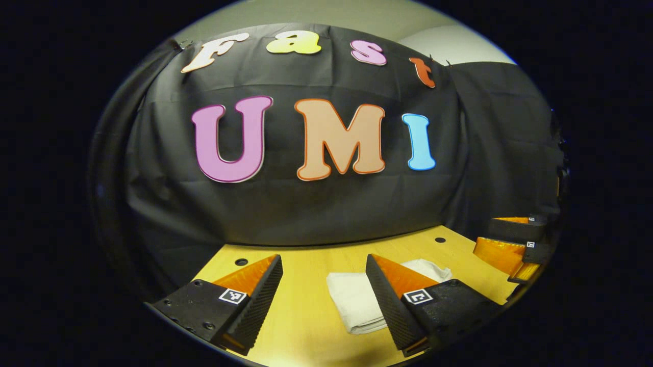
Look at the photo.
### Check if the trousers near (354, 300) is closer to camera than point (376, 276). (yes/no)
no

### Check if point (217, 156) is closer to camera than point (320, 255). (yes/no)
yes

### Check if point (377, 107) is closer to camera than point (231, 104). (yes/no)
no

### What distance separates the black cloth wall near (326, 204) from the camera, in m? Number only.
0.565

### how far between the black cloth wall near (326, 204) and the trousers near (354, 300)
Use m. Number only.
0.368

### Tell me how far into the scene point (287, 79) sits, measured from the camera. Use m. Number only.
0.435

